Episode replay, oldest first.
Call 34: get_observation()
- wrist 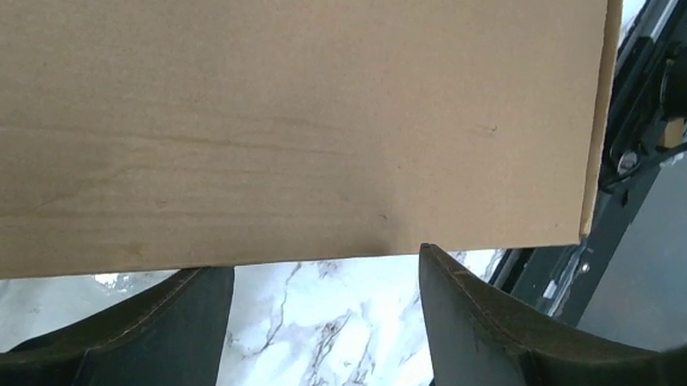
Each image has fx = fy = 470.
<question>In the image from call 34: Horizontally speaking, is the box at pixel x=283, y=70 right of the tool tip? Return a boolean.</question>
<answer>false</answer>
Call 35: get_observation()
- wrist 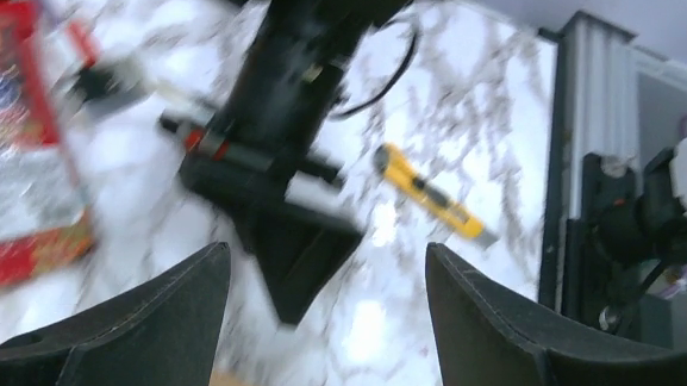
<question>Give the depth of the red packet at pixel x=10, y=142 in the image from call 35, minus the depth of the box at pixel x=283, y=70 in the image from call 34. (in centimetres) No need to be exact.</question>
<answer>21 cm</answer>
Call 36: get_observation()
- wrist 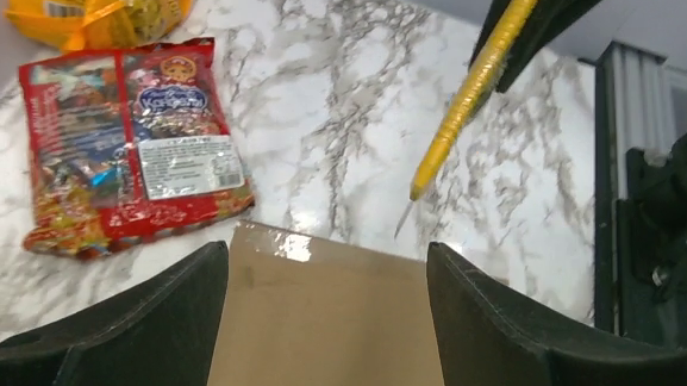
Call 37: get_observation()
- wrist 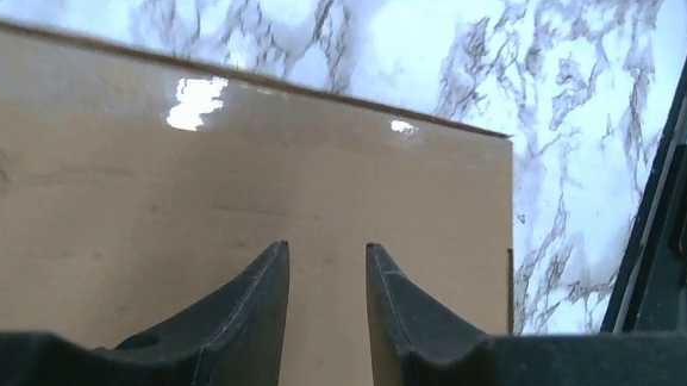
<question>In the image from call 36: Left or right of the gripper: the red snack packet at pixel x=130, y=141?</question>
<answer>left</answer>
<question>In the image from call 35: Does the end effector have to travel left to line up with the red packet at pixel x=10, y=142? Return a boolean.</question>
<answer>true</answer>
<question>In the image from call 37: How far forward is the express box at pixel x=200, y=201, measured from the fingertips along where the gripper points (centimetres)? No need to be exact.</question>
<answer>roughly 4 cm</answer>
